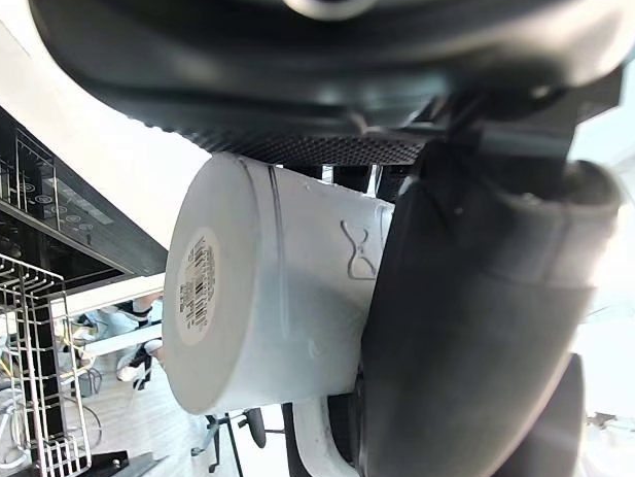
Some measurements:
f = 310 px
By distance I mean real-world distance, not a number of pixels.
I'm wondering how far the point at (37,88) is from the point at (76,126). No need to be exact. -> 39 mm
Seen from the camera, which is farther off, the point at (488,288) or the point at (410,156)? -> the point at (410,156)
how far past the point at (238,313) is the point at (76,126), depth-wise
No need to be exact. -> 182 mm
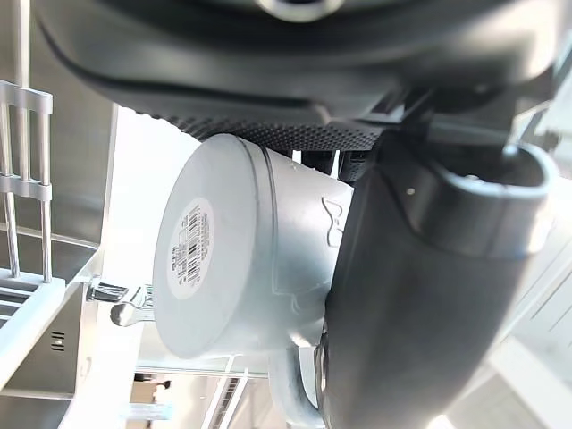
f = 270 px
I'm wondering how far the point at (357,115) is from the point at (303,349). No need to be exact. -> 68 mm
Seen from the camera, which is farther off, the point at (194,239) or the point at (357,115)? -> the point at (194,239)
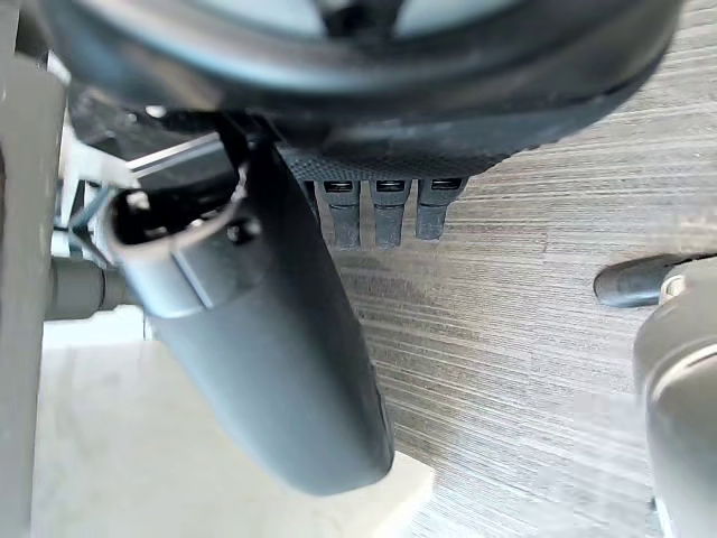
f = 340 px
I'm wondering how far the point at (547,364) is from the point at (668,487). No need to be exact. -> 507 mm
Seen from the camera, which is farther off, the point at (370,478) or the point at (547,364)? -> the point at (547,364)
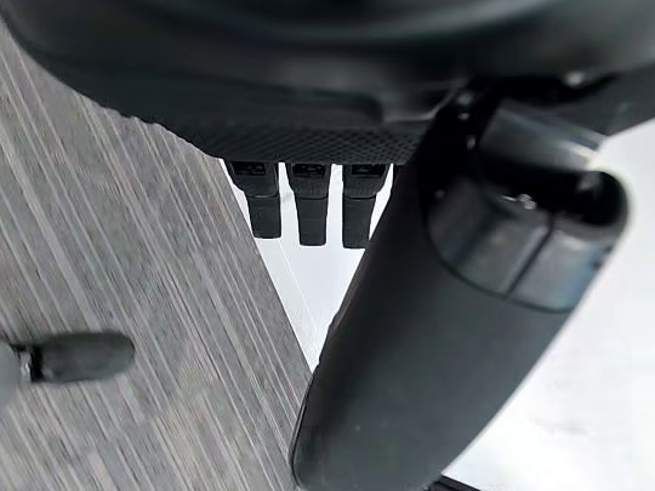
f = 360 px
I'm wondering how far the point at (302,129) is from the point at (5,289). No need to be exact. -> 569 mm
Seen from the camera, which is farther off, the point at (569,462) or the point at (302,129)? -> the point at (569,462)
